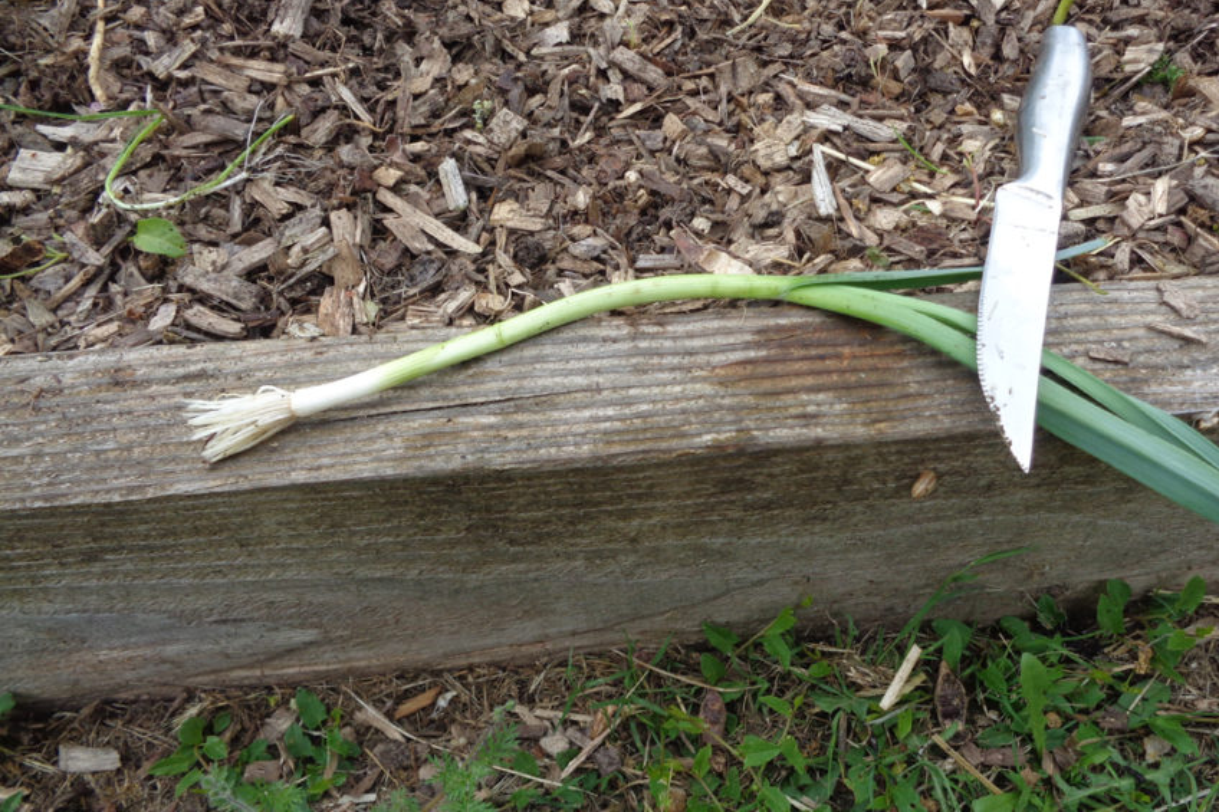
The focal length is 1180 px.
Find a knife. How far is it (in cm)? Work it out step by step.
Position in the image: (1029, 236)
Edges: (1025, 470), (1064, 25)
Size in the image = √((1064 - 1025)² + (470 - 25)²) = 447 px
Actual size ≈ 21.5 cm
Depth = focal length × actual size / size in the image = 1180 × 21.5 / 447 = 56.8 cm
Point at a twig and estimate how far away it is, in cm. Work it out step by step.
Position in the image: (683, 679)
Edges: (614, 651), (748, 690)
Size in the image = √((748 - 614)² + (690 - 651)²) = 140 px
Actual size ≈ 8.2 cm
Depth = focal length × actual size / size in the image = 1180 × 8.2 / 140 = 69.1 cm
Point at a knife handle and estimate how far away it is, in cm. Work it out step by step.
Position in the image: (1054, 109)
Edges: (1040, 188), (1068, 25)
Size in the image = √((1068 - 1040)² + (188 - 25)²) = 165 px
Actual size ≈ 8.7 cm
Depth = focal length × actual size / size in the image = 1180 × 8.7 / 165 = 62.2 cm
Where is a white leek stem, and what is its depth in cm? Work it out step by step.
Position in the image: (289, 407)
Edges: (196, 434), (801, 279)
Size in the image = √((801 - 196)² + (434 - 279)²) = 625 px
Actual size ≈ 28.9 cm
Depth = focal length × actual size / size in the image = 1180 × 28.9 / 625 = 54.6 cm
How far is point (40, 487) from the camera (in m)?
0.533
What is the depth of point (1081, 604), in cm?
72.1
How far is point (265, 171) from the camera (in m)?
0.699
